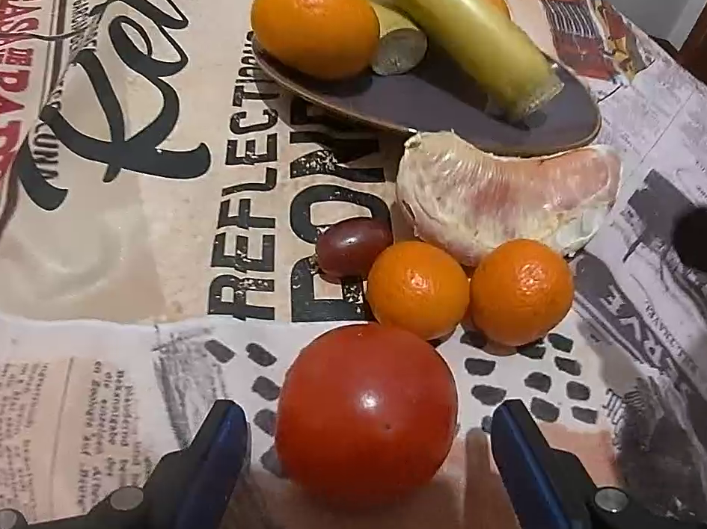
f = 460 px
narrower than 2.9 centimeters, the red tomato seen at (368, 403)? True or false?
False

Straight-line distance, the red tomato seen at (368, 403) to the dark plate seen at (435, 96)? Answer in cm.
18.2 centimeters

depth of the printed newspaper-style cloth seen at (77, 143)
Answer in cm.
17.0 centimeters

